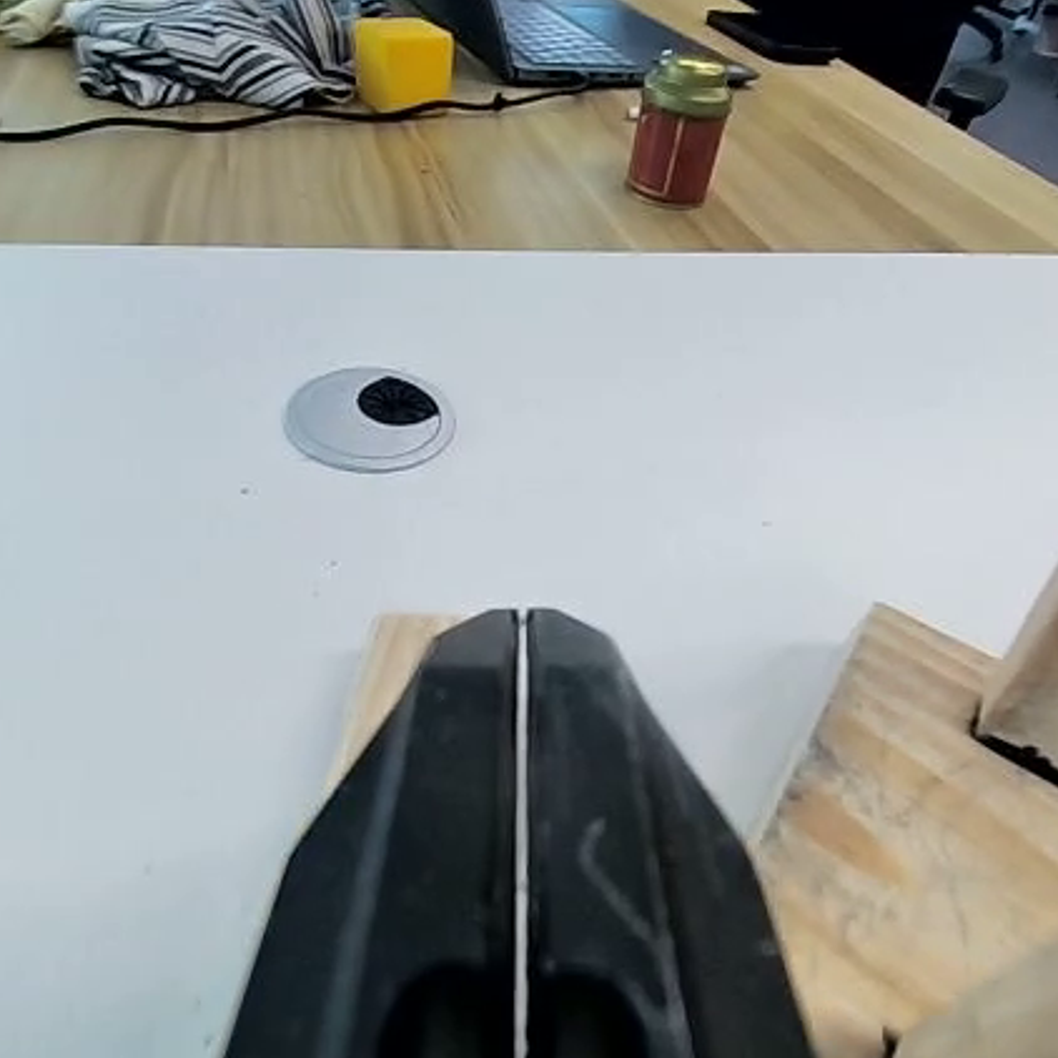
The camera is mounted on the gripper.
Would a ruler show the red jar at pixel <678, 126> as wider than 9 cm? no
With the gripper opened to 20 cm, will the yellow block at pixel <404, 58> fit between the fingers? yes
